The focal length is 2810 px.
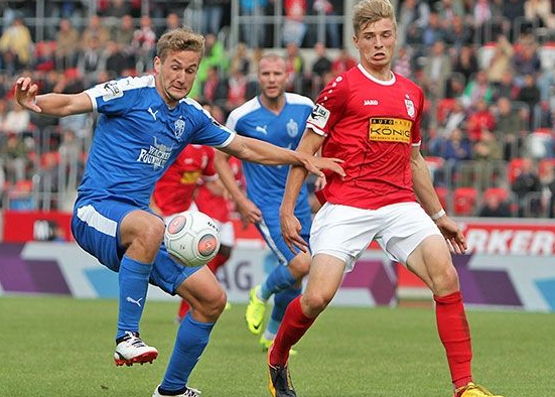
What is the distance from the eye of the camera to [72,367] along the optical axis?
2254 cm

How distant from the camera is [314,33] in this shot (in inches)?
2367

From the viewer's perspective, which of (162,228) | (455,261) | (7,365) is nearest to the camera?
(162,228)

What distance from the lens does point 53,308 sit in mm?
37119

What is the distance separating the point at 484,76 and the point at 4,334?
82.6 feet

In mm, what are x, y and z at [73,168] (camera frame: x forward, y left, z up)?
(55245, 4014, 583)

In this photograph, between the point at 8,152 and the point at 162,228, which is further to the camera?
the point at 8,152

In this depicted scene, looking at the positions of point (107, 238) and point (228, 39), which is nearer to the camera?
point (107, 238)

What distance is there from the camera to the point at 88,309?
1456 inches

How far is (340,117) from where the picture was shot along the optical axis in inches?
710

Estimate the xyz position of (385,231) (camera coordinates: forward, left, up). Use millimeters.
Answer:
(18032, -690, -210)

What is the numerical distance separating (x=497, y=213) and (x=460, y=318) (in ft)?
95.4

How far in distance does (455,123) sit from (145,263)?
111ft

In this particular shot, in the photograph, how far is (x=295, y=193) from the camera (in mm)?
17891

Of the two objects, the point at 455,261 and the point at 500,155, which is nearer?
the point at 455,261

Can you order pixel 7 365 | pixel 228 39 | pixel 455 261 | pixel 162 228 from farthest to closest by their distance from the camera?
pixel 228 39 → pixel 455 261 → pixel 7 365 → pixel 162 228

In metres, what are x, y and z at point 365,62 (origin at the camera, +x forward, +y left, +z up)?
(18.13, -0.56, 0.87)

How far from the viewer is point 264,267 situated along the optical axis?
41623mm

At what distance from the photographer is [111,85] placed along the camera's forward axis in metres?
17.9

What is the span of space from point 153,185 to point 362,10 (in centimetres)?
187

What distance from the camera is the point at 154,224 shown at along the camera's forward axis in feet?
56.8

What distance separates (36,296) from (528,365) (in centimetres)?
2014

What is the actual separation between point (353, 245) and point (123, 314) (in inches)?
63.3
